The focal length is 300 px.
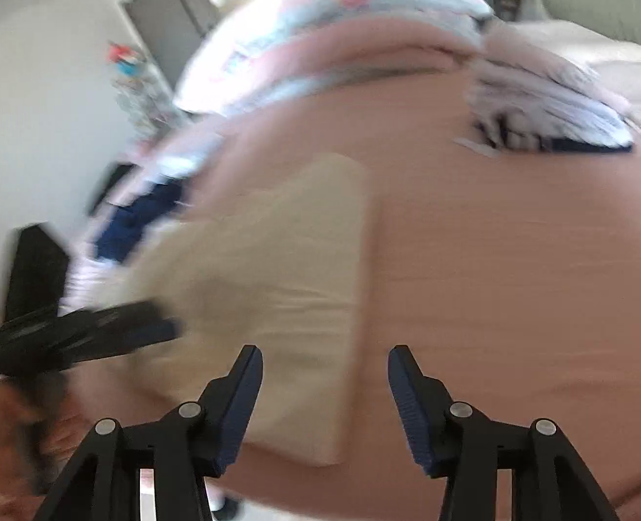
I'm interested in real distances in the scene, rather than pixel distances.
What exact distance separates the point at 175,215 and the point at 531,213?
536mm

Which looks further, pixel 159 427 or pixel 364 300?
pixel 364 300

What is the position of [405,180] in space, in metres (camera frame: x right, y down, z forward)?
(0.094, -0.089, 0.318)

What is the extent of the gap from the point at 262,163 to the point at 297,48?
428mm

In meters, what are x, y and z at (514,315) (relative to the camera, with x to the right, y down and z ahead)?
(0.132, 0.037, 0.173)

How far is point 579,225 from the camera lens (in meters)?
0.19

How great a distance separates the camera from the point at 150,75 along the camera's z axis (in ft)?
7.00

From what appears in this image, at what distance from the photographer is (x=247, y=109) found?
34.37 inches

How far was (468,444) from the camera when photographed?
5.8 cm

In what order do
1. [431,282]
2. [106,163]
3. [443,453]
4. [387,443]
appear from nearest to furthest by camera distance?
1. [443,453]
2. [387,443]
3. [431,282]
4. [106,163]

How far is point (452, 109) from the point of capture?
40.8 cm

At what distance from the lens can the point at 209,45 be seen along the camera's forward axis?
2.269 feet

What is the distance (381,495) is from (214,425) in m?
0.13

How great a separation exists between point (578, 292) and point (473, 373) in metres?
0.10

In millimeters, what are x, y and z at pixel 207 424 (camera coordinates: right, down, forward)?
(-30, 43, 68)

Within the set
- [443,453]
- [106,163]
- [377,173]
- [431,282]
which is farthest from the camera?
[106,163]

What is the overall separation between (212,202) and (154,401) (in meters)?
0.33

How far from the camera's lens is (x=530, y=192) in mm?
237

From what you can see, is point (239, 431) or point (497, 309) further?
point (497, 309)

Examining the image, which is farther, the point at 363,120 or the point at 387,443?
the point at 363,120

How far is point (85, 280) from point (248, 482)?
0.58m

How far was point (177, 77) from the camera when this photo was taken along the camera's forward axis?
231.2 cm

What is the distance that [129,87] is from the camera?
6.510 ft
